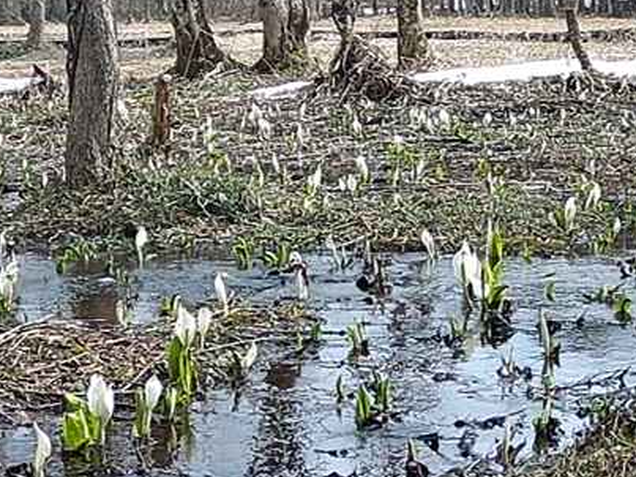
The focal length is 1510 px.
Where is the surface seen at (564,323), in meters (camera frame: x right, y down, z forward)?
(1.40, 0.48, 8.50)

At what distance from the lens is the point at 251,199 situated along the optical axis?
12.3 metres

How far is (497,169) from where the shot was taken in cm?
1444

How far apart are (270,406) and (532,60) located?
67.6ft

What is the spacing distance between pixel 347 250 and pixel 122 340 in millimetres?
3387

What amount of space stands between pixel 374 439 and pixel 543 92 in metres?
14.6

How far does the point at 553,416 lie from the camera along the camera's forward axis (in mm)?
6585

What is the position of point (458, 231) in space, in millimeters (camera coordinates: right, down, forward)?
(1044, -54, 11164)

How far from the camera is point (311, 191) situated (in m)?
12.3

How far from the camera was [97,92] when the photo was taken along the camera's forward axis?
39.7ft

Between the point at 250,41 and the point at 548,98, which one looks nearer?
the point at 548,98

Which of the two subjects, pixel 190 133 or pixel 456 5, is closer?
pixel 190 133

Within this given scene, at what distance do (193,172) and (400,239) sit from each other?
2.60 meters

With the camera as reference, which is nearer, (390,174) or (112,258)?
(112,258)

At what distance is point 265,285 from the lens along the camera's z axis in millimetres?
9915

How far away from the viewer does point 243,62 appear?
26.2 metres

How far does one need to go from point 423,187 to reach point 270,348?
517 cm

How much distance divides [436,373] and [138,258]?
3.79 m

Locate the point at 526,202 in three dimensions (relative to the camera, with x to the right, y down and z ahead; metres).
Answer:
(1.69, -0.29, 12.18)

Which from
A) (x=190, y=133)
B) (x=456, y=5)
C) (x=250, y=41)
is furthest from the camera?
(x=456, y=5)

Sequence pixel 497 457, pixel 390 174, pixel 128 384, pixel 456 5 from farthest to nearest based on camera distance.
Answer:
1. pixel 456 5
2. pixel 390 174
3. pixel 128 384
4. pixel 497 457

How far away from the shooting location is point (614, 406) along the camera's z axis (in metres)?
5.78

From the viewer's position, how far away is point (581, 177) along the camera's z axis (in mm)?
13842
